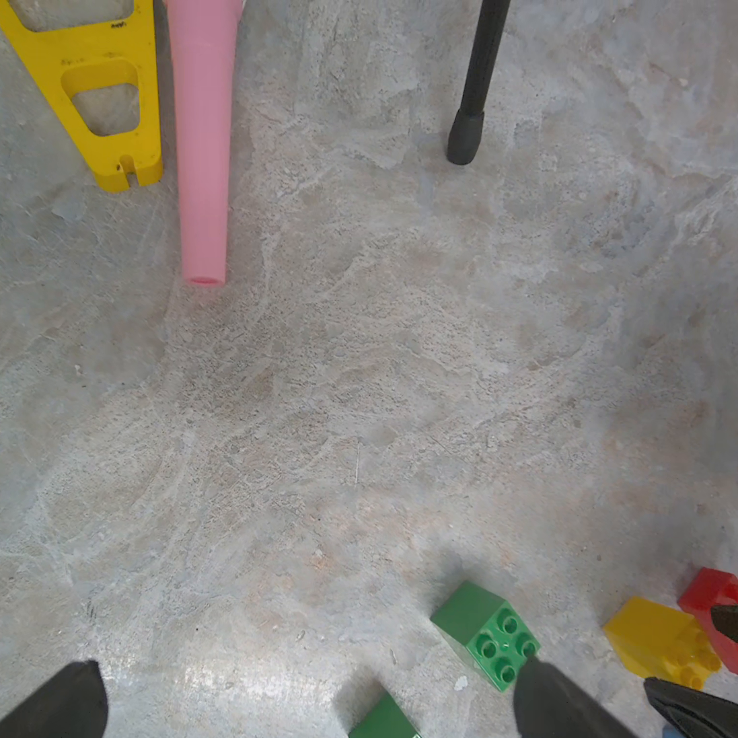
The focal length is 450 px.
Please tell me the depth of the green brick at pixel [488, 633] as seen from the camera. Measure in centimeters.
23.2 cm
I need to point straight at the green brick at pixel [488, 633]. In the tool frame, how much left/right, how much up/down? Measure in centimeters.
9.2 cm right and 10.7 cm down
